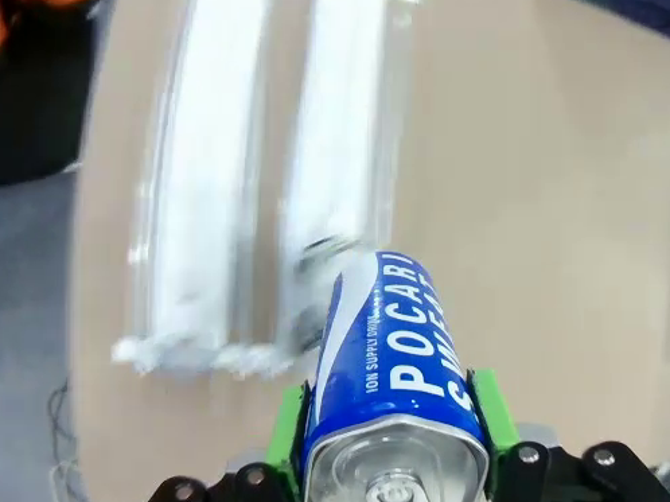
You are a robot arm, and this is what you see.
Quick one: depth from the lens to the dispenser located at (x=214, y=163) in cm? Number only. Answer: 42.2
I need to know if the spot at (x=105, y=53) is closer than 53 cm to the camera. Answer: yes
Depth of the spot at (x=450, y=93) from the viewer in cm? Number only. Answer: 46.0
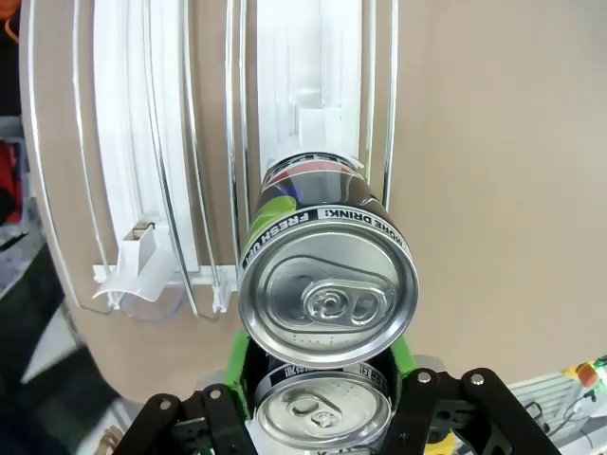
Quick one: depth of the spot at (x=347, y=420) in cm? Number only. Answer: 11.8
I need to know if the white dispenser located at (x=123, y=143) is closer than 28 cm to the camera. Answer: yes
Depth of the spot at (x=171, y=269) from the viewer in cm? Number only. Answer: 23.7
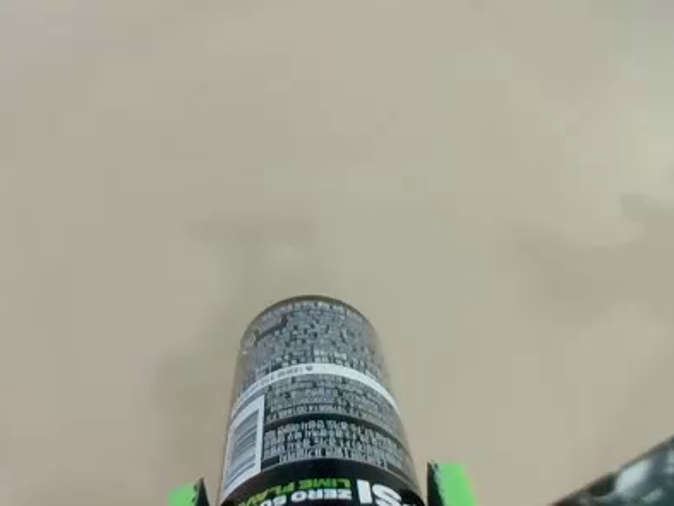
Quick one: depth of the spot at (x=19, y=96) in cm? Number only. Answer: 41.5
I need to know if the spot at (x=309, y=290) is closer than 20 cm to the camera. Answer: no
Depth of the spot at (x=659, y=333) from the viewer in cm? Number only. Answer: 51.0
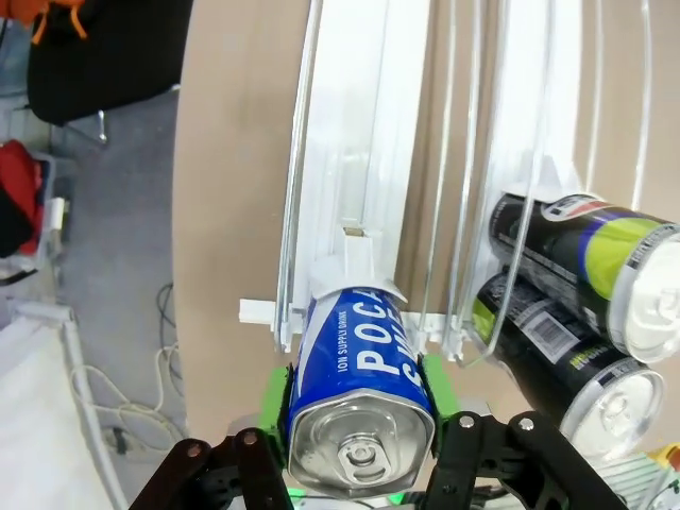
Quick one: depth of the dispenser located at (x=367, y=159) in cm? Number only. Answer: 23.0
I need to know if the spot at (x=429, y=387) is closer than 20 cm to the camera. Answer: yes
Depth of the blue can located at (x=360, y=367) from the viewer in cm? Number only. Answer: 11.5
